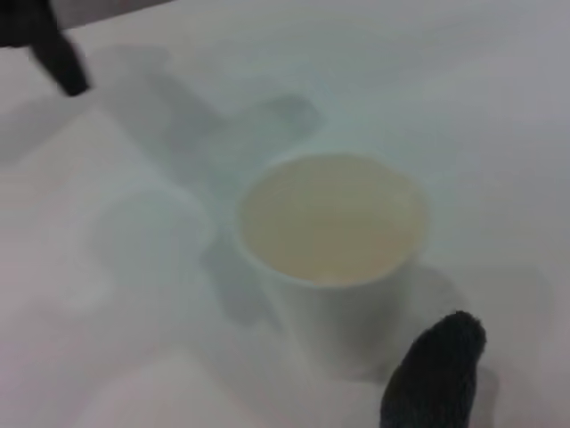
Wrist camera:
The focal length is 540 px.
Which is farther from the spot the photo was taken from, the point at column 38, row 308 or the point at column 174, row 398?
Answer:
The point at column 38, row 308
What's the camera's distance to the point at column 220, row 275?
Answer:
30.0 cm
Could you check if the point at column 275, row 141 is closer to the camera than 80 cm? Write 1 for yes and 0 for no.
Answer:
1
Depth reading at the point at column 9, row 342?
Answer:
28.4 cm
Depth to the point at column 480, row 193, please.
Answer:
32.1 cm
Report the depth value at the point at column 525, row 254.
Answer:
28.7 cm
